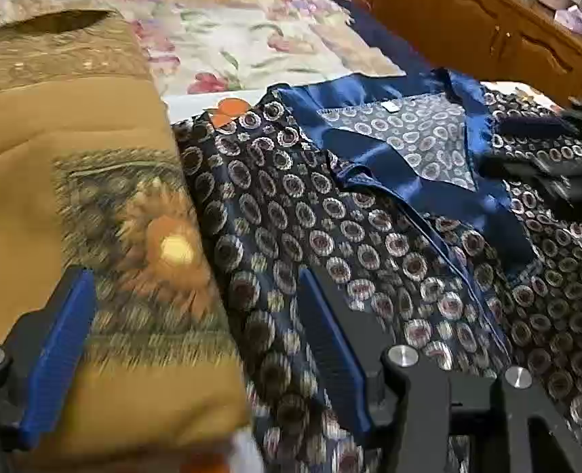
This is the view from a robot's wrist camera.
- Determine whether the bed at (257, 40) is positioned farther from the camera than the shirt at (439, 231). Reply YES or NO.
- YES
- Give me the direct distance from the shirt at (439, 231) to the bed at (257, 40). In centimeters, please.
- Approx. 94.2 centimeters
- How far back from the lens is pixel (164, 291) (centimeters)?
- Approx. 14.8 centimeters
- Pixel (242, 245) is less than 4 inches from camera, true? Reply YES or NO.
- NO
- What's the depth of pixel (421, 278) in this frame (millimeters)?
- Approx. 228 millimeters
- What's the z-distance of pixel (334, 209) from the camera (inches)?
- Approx. 10.0 inches
